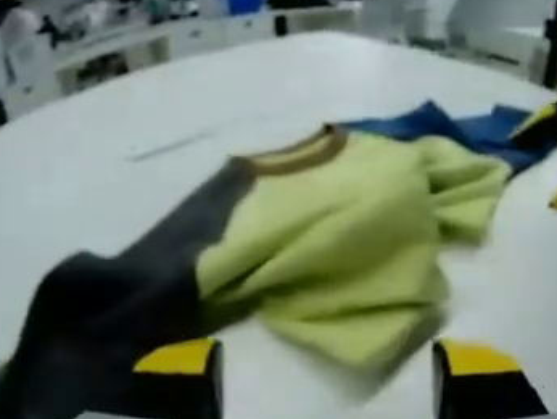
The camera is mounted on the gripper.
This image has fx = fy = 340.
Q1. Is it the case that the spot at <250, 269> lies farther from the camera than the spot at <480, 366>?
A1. Yes.

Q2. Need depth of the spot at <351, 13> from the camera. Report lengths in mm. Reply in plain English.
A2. Somewhere near 2493 mm.

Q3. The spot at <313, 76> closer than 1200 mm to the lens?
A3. Yes.

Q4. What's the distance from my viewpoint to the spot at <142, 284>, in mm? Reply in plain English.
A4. The depth is 211 mm.

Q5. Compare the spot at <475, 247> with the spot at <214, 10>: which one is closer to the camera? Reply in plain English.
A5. The spot at <475, 247> sits closer.

